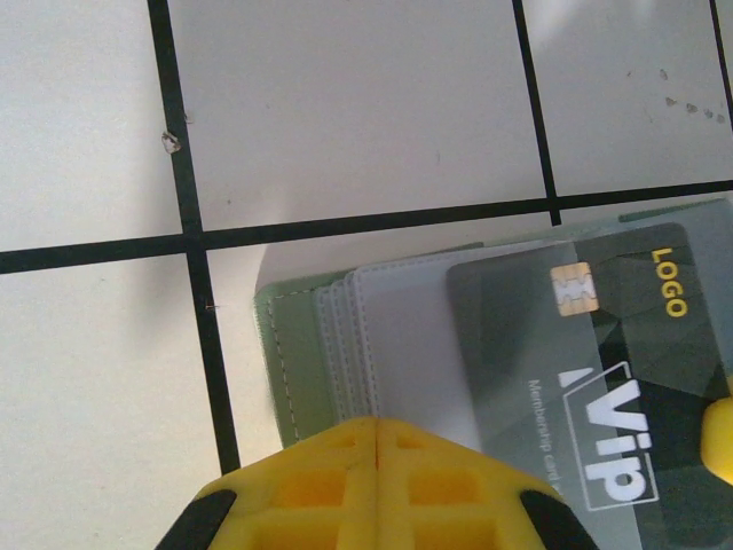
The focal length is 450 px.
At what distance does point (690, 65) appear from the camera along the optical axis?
0.539 feet

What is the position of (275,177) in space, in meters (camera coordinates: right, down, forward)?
(-0.020, -0.022, 0.101)

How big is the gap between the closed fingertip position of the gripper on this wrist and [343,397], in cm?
1.1

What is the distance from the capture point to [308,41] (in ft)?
0.350

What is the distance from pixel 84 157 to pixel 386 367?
0.074 m

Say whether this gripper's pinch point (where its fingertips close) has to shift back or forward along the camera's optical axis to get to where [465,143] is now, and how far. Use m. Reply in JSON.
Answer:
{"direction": "forward", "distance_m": 0.028}

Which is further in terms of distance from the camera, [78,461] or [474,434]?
[474,434]

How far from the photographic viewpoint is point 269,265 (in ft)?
0.324

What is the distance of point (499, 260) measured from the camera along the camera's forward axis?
108 millimetres

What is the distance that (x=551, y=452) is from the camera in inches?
4.18

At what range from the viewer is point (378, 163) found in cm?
11.1

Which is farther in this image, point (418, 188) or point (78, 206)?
point (418, 188)

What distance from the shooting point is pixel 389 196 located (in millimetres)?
112

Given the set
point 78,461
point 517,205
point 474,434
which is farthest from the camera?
point 517,205

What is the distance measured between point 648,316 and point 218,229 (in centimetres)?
10.1

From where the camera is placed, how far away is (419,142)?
0.382ft

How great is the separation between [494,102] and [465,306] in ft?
0.202

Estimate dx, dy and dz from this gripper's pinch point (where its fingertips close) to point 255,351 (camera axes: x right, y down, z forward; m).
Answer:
(-0.024, -0.019, 0.003)

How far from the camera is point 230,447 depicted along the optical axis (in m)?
0.093

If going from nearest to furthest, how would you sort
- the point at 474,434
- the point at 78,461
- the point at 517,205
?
the point at 78,461 → the point at 474,434 → the point at 517,205

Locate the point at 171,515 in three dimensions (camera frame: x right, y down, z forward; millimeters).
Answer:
(-38, 46, 88)

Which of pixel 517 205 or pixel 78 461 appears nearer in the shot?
pixel 78 461

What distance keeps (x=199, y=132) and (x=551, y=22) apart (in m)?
0.113

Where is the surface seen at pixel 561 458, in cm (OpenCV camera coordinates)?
(4.7, 4.3, 10.6)

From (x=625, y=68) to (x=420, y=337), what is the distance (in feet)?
0.402

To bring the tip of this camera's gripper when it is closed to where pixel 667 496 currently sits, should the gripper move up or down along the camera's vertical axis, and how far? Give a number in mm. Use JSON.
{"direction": "down", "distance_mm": 17}
